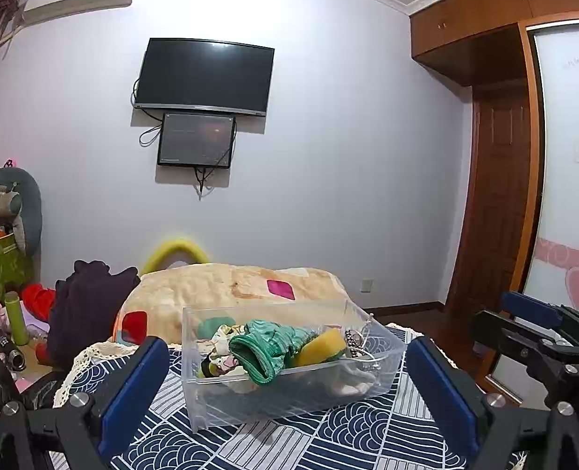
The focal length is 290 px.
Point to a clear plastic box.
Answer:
(288, 375)

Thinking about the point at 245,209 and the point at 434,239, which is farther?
the point at 434,239

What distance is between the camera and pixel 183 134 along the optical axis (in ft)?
4.45

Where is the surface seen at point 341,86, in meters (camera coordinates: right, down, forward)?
(0.326, -0.956, 1.640)

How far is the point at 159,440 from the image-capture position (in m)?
0.21

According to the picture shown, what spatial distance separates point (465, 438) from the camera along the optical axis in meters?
0.06

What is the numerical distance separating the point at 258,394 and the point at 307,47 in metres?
1.85

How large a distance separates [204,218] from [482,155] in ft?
7.03

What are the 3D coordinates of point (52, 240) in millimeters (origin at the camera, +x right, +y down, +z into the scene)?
(-1384, -1, 1257)

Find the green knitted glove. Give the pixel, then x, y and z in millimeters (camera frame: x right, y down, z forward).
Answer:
(263, 353), at (-24, 107, 244)

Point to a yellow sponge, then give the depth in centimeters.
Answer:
[321,353], 27.6 centimeters

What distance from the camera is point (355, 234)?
188.0 cm

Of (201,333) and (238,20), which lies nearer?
(201,333)

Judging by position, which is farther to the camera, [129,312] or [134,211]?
[134,211]

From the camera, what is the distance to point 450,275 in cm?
220.5

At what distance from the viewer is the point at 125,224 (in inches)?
55.51

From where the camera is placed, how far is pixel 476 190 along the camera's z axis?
1.97 metres

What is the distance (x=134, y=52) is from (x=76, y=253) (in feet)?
3.93

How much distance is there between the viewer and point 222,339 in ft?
0.96

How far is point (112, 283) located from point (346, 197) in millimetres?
1447
